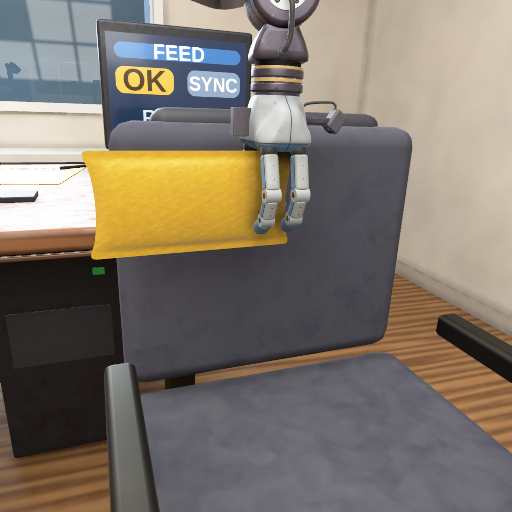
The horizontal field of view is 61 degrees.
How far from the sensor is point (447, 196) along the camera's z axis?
2.416 m

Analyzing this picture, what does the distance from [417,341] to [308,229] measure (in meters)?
1.486

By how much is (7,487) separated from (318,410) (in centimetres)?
97.6

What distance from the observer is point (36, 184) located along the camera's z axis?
1.320m

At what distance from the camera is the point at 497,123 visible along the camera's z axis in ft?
6.828

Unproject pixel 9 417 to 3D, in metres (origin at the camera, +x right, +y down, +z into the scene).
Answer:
(-0.686, 0.450, 1.206)

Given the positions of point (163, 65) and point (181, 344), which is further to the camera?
point (163, 65)

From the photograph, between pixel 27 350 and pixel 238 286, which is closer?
pixel 238 286

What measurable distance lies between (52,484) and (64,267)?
1.951ft

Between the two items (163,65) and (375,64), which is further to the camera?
(375,64)

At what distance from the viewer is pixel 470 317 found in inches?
88.70

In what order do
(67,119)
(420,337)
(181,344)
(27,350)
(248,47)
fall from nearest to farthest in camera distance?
1. (181,344)
2. (27,350)
3. (248,47)
4. (420,337)
5. (67,119)

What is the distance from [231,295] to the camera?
72.2 cm

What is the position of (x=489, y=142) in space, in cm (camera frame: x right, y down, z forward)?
(114.9, -55.9, 213.2)

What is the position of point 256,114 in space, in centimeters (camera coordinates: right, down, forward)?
(0.1, -15.7, 48.0)

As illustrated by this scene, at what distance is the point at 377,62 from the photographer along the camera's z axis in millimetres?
2908

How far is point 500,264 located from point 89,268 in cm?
191.0

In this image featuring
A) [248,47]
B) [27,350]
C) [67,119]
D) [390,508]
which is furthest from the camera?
[67,119]

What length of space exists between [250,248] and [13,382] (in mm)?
879

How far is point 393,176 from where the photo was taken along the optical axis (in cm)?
75.9

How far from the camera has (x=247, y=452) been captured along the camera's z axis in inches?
23.59

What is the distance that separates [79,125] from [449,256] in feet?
7.427

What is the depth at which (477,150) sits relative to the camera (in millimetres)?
2202
